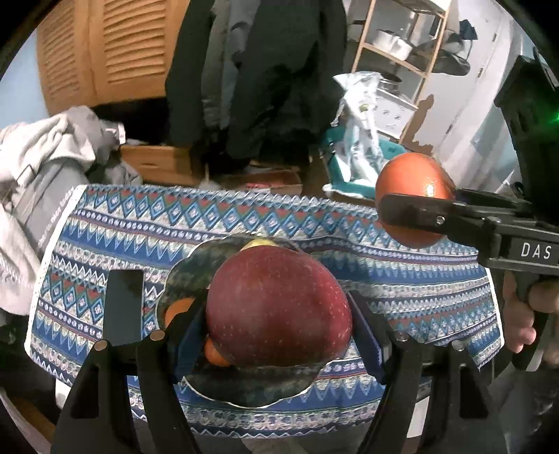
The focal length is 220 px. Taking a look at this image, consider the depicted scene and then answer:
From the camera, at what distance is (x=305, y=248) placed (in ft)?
1.197

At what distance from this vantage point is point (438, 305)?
360mm

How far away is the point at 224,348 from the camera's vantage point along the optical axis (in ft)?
0.263

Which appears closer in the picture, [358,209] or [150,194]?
[150,194]

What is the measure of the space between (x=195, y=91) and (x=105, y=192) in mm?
323

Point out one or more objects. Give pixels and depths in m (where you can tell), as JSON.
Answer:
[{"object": "dark phone", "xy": [122, 307], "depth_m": 0.252}, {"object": "yellow fruit", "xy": [260, 242]}, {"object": "shiny metal bowl", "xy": [195, 265], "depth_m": 0.321}, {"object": "blue patterned tablecloth", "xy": [139, 222], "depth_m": 0.326}, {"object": "dark red apple", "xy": [277, 306], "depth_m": 0.078}]

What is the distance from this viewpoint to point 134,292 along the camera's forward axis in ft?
0.889

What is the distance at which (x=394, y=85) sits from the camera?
60.7 centimetres

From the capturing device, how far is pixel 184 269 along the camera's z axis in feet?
1.023

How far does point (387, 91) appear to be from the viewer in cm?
63.1

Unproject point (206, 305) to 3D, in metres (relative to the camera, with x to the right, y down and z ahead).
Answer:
(-0.033, 0.032, 0.091)

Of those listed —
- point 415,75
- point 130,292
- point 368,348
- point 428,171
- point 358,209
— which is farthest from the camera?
point 415,75

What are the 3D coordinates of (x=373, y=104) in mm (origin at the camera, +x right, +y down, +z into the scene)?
(295, -407, 526)

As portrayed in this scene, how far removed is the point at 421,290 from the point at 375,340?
1.345 ft

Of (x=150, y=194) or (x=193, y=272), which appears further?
(x=150, y=194)

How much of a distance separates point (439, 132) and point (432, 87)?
0.445 meters

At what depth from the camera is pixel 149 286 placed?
0.291m

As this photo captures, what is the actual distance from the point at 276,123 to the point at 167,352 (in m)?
0.623
